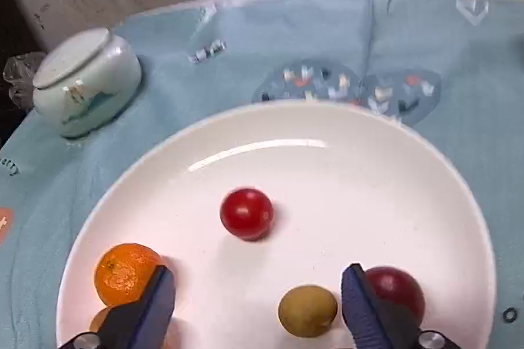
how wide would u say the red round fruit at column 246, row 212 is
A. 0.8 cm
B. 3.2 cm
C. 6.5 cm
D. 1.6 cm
B
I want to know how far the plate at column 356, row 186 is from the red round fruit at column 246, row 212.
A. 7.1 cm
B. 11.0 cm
A
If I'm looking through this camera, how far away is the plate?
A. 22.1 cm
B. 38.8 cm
A
